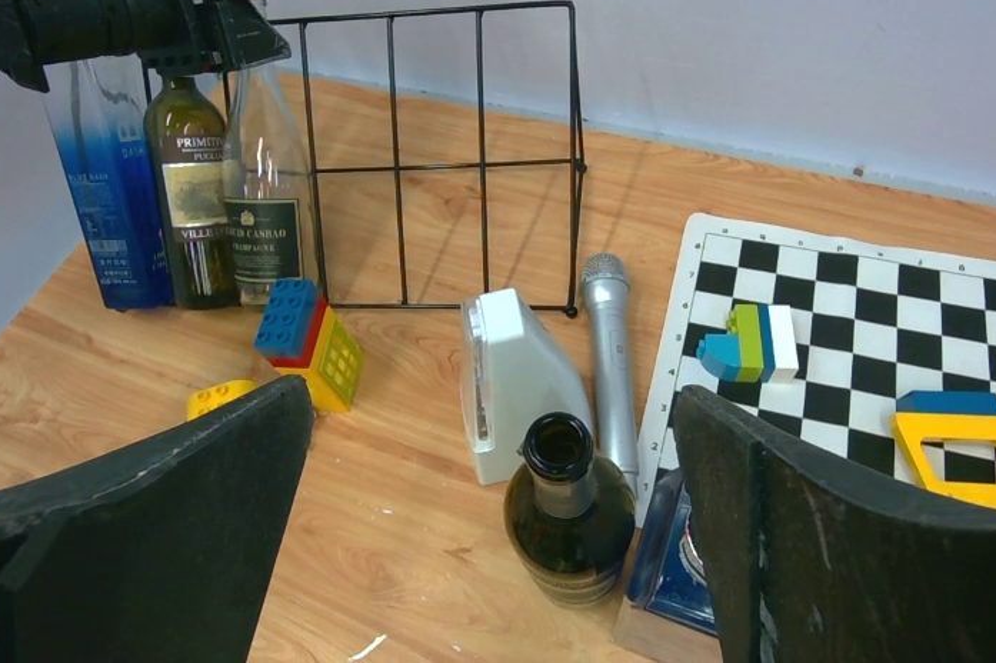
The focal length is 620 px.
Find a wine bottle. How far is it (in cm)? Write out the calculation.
Location: (185, 126)
Endpoints: (159, 195), (222, 190)
Span in pixels = sqrt((222 - 159)^2 + (195 - 190)^2) = 63 px
True span ≈ 5.7 cm
Distance from the camera = focal length * true span / span in pixels = 620 * 5.7 / 63 = 56.1 cm
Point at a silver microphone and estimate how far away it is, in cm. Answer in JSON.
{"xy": [606, 285], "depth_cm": 57.8}
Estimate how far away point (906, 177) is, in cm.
66.6
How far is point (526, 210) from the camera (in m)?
0.69
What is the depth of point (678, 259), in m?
0.63
